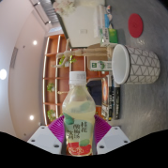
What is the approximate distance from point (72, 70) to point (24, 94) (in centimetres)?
158.2

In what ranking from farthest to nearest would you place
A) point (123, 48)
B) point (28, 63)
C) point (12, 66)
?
point (28, 63), point (12, 66), point (123, 48)

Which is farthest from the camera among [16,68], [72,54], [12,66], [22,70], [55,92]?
[55,92]

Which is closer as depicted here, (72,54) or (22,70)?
(72,54)

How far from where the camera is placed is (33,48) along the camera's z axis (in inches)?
75.50

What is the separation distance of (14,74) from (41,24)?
2.032 meters

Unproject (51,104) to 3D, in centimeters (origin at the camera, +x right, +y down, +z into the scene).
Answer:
(-99.6, 65.6, 239.0)

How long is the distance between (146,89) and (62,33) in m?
3.031

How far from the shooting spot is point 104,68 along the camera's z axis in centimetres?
42.9

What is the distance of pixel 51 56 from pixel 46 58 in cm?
20.8

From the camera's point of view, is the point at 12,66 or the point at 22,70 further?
the point at 22,70

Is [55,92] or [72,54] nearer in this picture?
[72,54]

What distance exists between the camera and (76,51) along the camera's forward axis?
43.7 centimetres

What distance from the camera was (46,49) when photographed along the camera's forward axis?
2.470m

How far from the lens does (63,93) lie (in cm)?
249.4

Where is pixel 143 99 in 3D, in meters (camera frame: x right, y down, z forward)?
(0.165, 0.042, 0.180)

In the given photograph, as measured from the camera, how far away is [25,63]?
1.696 meters

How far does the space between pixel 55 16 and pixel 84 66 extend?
86.15 inches

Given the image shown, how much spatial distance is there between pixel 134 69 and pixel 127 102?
0.208 m

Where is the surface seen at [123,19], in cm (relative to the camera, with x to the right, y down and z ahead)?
(16.3, -25.4, 21.4)

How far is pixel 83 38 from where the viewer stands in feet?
3.615

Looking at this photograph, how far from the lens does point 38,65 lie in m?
2.327

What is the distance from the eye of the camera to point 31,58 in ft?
6.249
